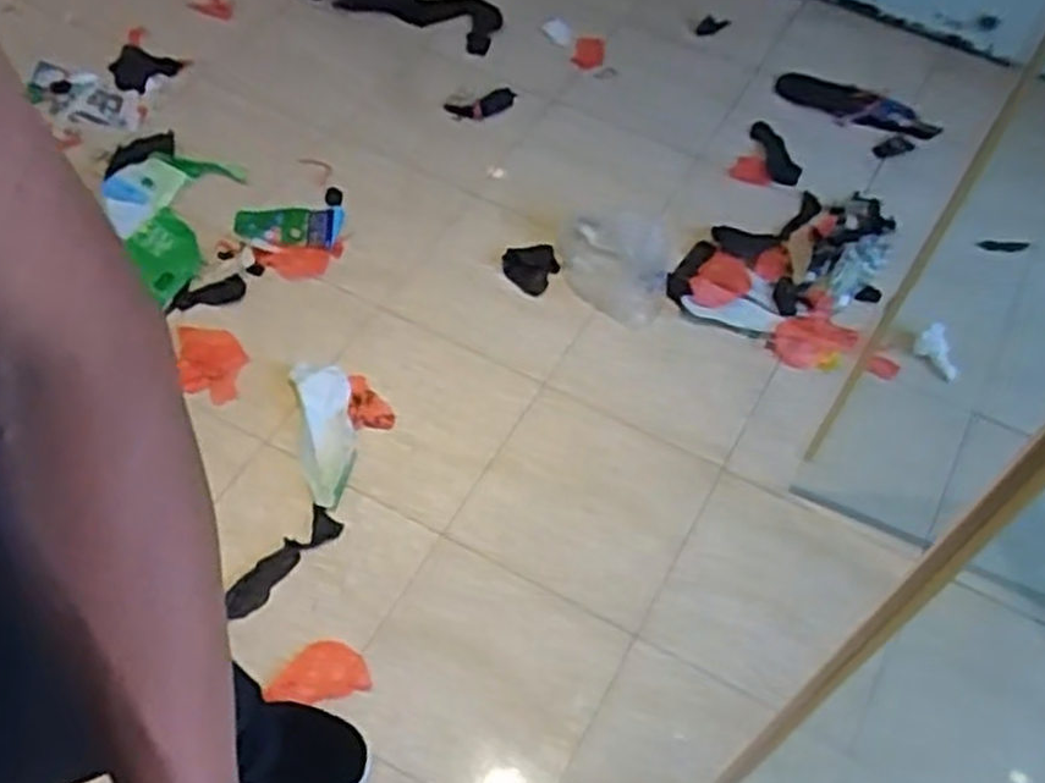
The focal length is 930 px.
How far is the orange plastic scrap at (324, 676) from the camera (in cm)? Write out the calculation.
Edge pixels: (263, 692), (368, 666)
Actual size ≈ 14.1 cm
Size in the image = sqrt((368 - 263)^2 + (692 - 666)^2) = 108 px
Distance from the camera = focal length * actual size / size in the image = 930 * 14.1 / 108 = 121.4 cm
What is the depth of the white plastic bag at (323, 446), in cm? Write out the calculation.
Edge pixels: (311, 365), (332, 511)
Actual size ≈ 21.4 cm
Size in the image = sqrt((332 - 311)^2 + (511 - 365)^2) = 148 px
Distance from the camera = focal length * actual size / size in the image = 930 * 21.4 / 148 = 134.5 cm
